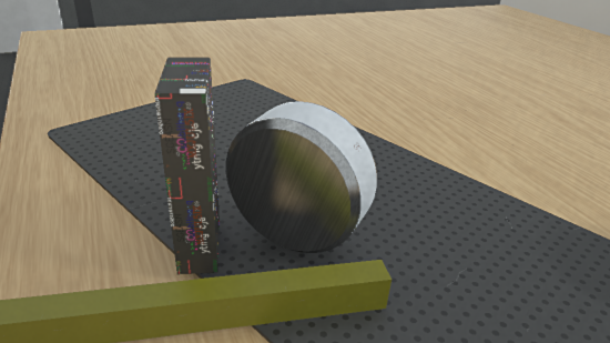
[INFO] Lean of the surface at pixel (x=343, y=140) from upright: 53°
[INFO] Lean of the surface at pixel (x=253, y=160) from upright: 0°
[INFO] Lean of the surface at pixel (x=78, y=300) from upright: 90°
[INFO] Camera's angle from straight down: 59°
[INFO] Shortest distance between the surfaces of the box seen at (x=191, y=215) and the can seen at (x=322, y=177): 0.6 centimetres
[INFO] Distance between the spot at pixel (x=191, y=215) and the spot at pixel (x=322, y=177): 7.1 centimetres
